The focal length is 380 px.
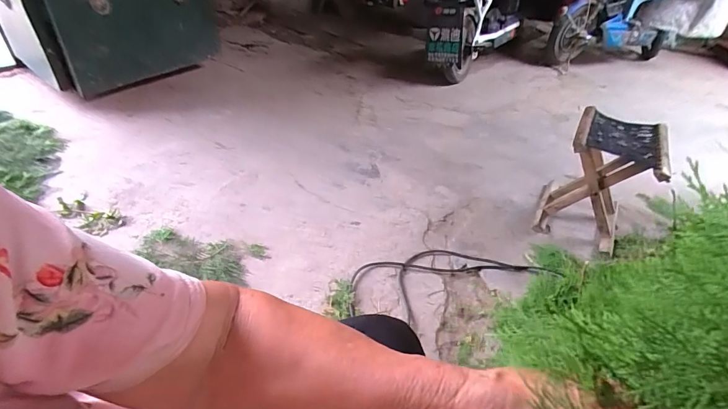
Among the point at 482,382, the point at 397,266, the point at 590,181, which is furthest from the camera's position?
the point at 590,181

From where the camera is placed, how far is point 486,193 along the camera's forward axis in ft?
4.393

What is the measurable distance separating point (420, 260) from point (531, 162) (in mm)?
798

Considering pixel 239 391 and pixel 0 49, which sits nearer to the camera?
pixel 239 391

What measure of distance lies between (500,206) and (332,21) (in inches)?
68.70

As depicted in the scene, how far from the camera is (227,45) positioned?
7.707ft

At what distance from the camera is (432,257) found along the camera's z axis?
106.9cm

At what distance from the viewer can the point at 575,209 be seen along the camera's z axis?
1228 mm

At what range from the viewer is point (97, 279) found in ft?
0.664

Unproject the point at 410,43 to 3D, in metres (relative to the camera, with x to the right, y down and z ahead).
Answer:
(0.313, -1.090, 2.571)

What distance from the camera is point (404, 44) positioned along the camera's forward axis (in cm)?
262.1

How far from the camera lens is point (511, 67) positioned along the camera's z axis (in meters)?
2.387

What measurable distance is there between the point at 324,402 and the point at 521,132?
168.2cm

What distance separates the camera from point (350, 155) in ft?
4.744

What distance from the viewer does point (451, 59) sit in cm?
190.9

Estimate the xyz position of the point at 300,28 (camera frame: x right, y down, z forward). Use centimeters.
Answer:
(-41.3, -114.2, 246.6)

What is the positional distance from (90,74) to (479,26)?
1.986 meters

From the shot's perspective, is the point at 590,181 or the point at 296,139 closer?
the point at 590,181

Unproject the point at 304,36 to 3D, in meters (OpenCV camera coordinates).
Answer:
(-0.386, -1.097, 2.472)

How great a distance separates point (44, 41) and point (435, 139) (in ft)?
4.841

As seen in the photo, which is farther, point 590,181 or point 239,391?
point 590,181

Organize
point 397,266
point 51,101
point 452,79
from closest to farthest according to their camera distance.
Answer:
point 397,266, point 51,101, point 452,79

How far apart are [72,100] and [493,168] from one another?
1685mm
